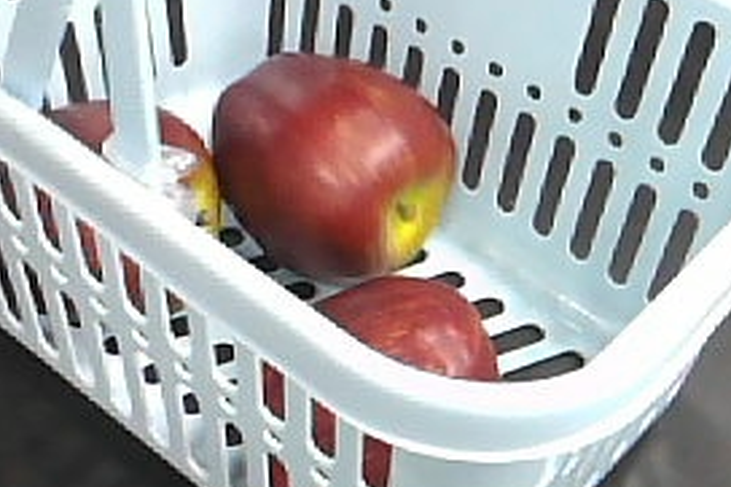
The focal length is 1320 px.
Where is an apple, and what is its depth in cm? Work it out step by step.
Pixel: (334, 160)
Edge pixels: (213, 128), (445, 206)
Size in the image = √((445 - 213)² + (206 - 128)²) = 245 px
True size ≈ 8.3 cm
Depth = focal length · true size / size in the image = 1320 · 8.3 / 245 = 44.7 cm
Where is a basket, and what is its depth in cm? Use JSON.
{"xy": [665, 92], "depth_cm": 40.7}
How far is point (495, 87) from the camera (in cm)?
45.1
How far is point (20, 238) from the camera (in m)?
0.371
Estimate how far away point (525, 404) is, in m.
0.268
